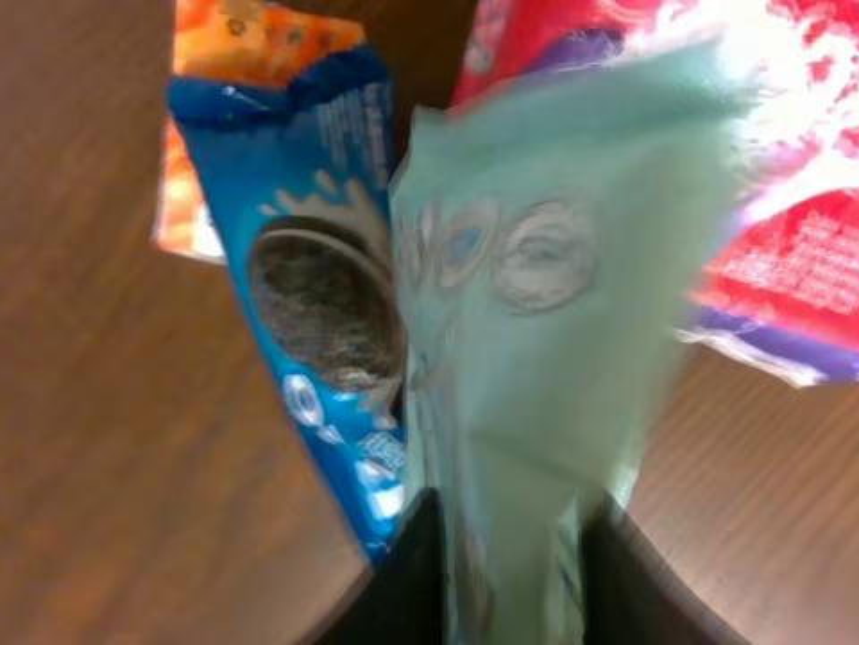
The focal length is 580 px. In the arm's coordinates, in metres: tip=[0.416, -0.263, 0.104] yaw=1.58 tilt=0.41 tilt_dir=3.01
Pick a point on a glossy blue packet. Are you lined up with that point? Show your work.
Glossy blue packet: pixel (289, 144)
Spot straight below the gripper: (478, 412)
Offset right in the picture ≈ -0.053 m
Offset up in the picture ≈ 0.081 m
Picture right, in the arm's axes = (cos(yaw), sin(yaw)) = (cos(1.58), sin(1.58)) = (-0.009, 1.000)
Picture up, in the arm's axes = (-sin(yaw), cos(yaw)) = (-1.000, -0.009)
Move = offset right × picture right + offset up × picture up = -0.053 × (-0.009, 1.000) + 0.081 × (-1.000, -0.009) = (-0.081, -0.054) m
New position = tip + move = (0.416, -0.263) + (-0.081, -0.054) = (0.335, -0.317) m
Distance to move = √((-0.081)² + (-0.054)²) = 0.097 m
Lined up (within 0.02 m)? 0.097 ≥ 0.02, so no
